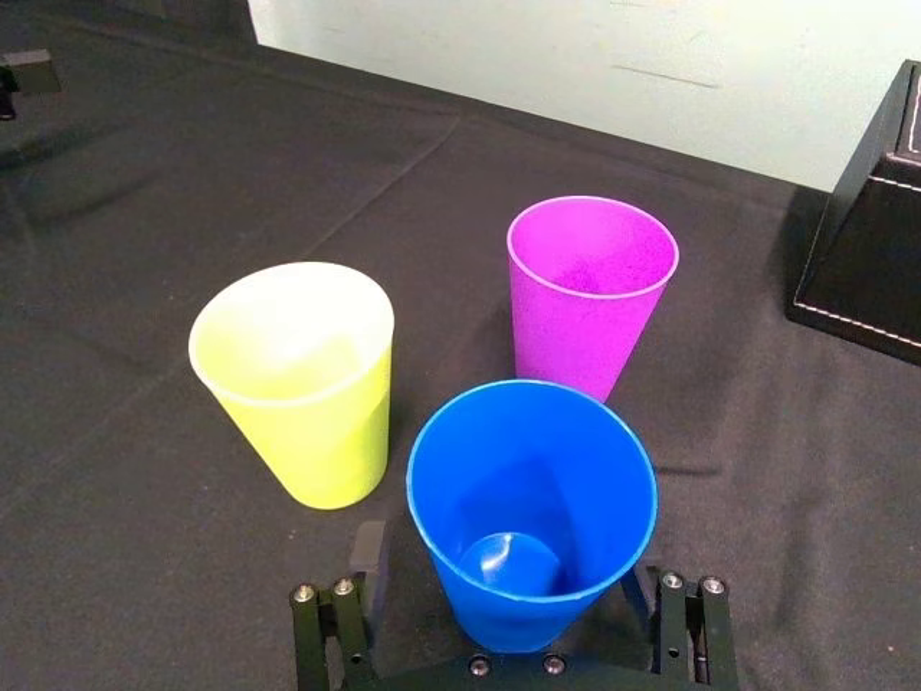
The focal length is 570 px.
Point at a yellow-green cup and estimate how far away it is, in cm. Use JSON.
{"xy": [289, 346], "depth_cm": 21.3}
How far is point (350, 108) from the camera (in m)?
0.469
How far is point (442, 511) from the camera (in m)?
0.182
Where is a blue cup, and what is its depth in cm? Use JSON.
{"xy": [533, 495], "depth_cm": 20.0}
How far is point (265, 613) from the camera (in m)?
0.199
